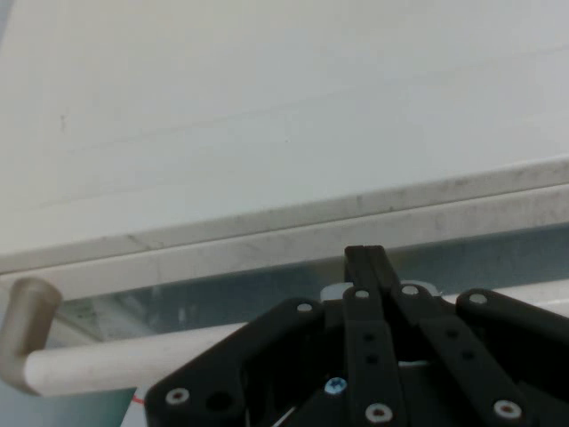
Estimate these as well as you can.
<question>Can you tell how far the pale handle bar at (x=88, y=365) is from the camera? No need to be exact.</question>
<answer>About 22 cm</answer>
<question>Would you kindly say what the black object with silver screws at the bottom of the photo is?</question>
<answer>a robot gripper</answer>
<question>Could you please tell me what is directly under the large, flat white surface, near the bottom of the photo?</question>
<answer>a pale horizontal bar</answer>
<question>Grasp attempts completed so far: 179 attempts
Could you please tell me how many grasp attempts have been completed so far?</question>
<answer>So far, 179 grasp attempts have been completed.</answer>
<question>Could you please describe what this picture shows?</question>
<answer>A black gripper with silver screws is in front of a white surface with a scuffed edge, with a pale bar and a greyish bracket beneath it.</answer>
